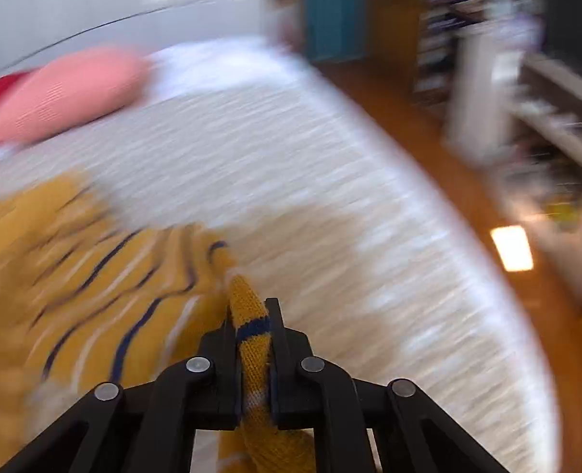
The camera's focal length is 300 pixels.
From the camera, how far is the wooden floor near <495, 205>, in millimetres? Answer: That's 1277 millimetres.
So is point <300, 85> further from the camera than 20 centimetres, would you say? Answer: Yep.
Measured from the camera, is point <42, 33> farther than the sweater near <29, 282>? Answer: Yep.
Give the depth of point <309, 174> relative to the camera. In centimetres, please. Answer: The camera is 30.5 centimetres from point <309, 174>.
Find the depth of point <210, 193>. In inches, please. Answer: Somewhere near 11.2 inches.
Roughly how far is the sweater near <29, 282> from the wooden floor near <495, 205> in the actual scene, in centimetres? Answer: 171.9 centimetres
